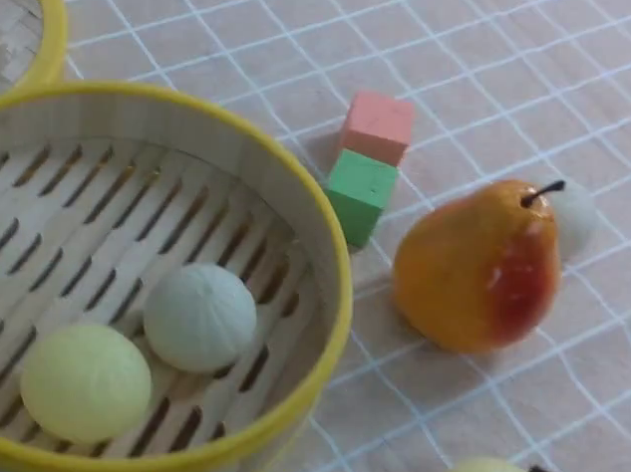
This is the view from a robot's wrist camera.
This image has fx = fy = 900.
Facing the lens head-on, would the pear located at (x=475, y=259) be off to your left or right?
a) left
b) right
a) left

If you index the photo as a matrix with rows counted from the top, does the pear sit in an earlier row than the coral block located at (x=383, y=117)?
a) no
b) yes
a) no

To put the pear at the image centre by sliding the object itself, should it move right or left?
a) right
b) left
b) left

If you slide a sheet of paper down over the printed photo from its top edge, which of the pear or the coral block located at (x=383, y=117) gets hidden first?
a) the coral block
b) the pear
a) the coral block

